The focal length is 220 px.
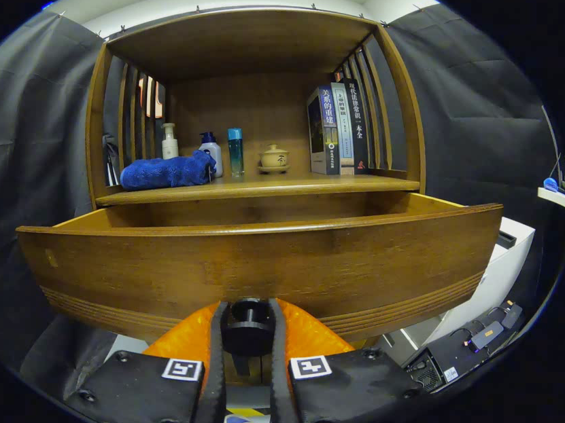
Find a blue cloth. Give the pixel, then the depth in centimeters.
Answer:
[164, 171], 36.0 centimeters

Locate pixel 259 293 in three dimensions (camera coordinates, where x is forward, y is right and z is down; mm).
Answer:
(169, -17, 76)

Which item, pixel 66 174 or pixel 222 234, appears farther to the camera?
pixel 66 174

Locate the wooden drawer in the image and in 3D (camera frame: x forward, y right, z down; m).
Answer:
(256, 265), at (0.163, -0.019, 0.047)

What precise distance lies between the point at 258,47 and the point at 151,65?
29.2 cm

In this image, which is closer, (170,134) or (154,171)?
(154,171)

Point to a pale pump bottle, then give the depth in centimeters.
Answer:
(169, 141), 53.9 centimeters

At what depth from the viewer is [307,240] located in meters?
0.164

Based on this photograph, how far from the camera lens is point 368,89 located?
424 mm

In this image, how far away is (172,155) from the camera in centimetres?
55.0

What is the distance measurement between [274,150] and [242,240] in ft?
1.577

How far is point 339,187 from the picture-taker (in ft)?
1.063

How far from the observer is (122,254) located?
0.477 feet

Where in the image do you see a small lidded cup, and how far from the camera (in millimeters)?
(274, 157), 581 millimeters

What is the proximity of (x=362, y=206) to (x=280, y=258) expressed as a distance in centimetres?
35.7

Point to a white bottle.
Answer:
(213,151)

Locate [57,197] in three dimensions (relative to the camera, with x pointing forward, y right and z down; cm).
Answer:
(60.1, -98.6, -7.8)

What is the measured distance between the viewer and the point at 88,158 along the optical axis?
0.266 metres

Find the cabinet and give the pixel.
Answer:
(243, 41)

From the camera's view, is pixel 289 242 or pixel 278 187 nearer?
pixel 289 242

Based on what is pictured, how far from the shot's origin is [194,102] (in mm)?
596

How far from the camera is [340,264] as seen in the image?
172mm

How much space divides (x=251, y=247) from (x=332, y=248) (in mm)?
62
